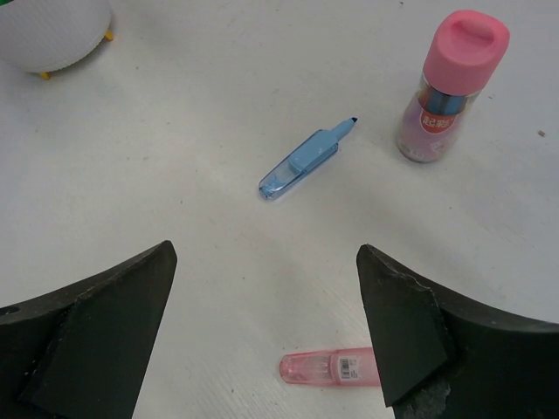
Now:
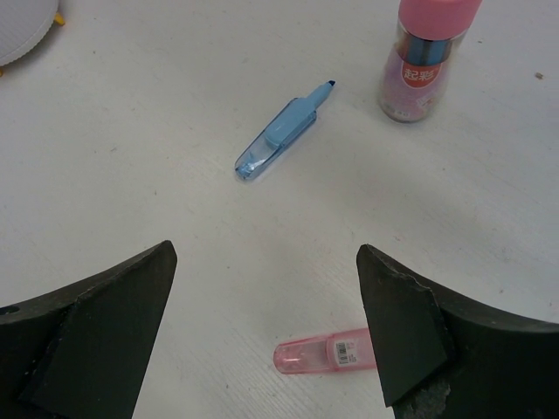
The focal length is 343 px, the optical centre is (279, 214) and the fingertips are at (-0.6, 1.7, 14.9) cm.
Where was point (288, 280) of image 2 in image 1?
[299, 295]
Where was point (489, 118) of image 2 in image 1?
[495, 166]
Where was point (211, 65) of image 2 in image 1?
[245, 91]
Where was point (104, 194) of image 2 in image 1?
[132, 198]
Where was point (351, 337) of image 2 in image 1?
[354, 354]
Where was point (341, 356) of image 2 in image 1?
[344, 371]
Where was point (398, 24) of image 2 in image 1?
[422, 76]
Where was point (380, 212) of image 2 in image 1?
[389, 241]
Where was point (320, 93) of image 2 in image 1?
[343, 128]
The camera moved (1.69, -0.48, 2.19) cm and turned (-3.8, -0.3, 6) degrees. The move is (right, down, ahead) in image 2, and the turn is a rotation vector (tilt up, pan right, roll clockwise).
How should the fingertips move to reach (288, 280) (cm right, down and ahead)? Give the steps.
Match in image 1: (299, 295)
Lens distortion: small
With the camera's turn undone = (299, 295) rotated by (3.8, 0.3, -6) degrees = (308, 269)
Parallax in x = 308 - 288 = 20 px
Pixels from centre = 308 - 279 = 29 px
Depth = (focal length * move right - pixels from centre * move ahead) / parallax = (343 * 1.69 - 29 * 2.19) / 20 = (579.67 - 63.51) / 20 = 516.16 / 20 = 25.8 cm
Right of the camera = (x - centre x) * depth / focal length = (288 - 279) * 25.8 / 343 = 0.7 cm
Down from the camera = (y - centre y) * depth / focal length = (280 - 214) * 25.8 / 343 = 5.0 cm
From the fingertips = (right, down, depth) - fingertips = (0.7, 5.0, 25.8) - (-0.6, 1.7, 14.9) = (1.3, 3.3, 10.9) cm
Is that point where the fingertips would close? no
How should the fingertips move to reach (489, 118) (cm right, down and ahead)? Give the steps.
Match in image 1: (495, 166)
Lens distortion: small
With the camera's turn undone = (495, 166) rotated by (3.8, 0.3, -6) degrees = (493, 119)
Parallax in x = 493 - 489 = 4 px, too small to triangulate
Depth ≈ 27.2 cm
Right of the camera ≈ 16.9 cm
Down from the camera ≈ -7.8 cm
From the fingertips = (right, down, depth) - fingertips = (16.9, -7.8, 27.2) - (-0.6, 1.7, 14.9) = (17.5, -9.5, 12.3) cm
Is that point where the fingertips would close? no
